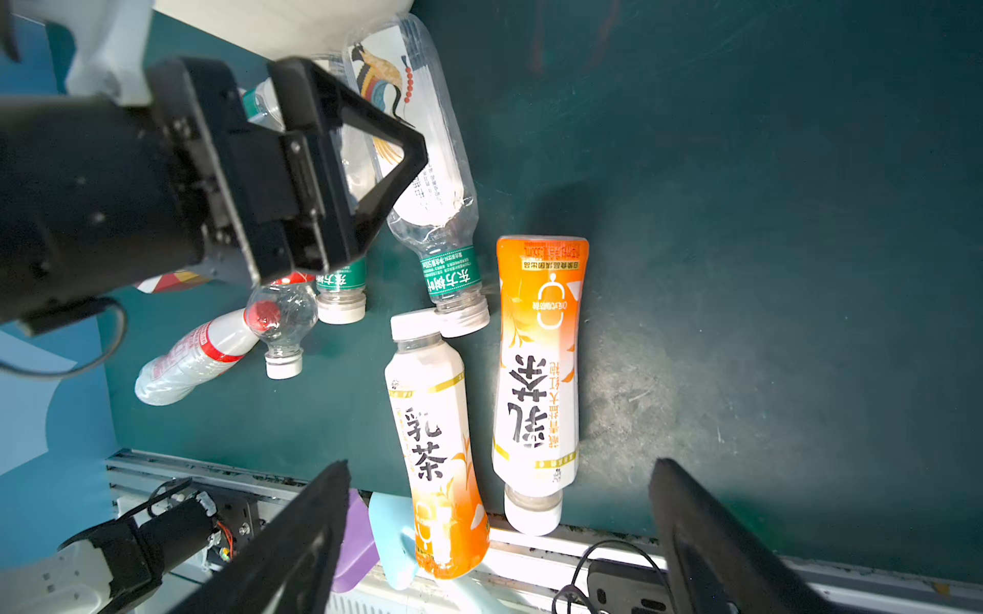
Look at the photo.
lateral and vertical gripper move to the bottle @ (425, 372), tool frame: 4.8 centimeters to the left, 8.0 centimeters down
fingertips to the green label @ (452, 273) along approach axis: 16.2 centimeters
